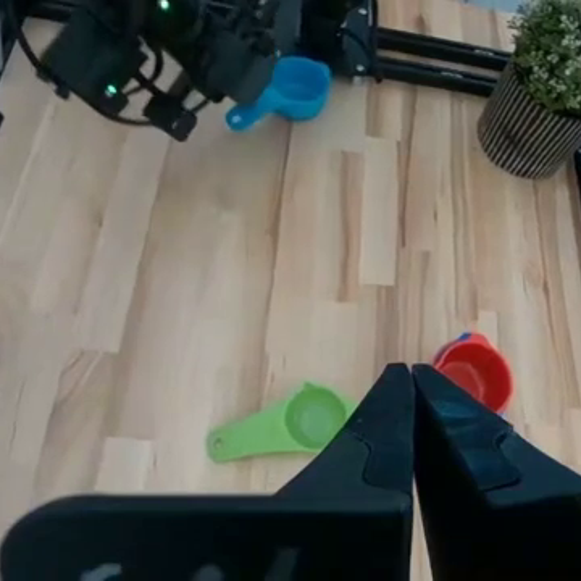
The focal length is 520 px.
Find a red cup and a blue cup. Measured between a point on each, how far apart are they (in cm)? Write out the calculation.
Red cup: at (470, 362), depth ~ 52.2 cm
Blue cup: at (294, 97), depth ~ 63.1 cm
Difference in the image plane ~ 36.0 cm
Depth difference = 63.1 - 52.2 = 10.9 cm
Straight-line distance = sqrt(difference in the image plane**2 + depth difference**2) = sqrt(36.0**2 + 10.9**2) = 37.6 cm
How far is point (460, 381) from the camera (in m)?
0.522
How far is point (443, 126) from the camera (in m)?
0.702
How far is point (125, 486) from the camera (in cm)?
45.9
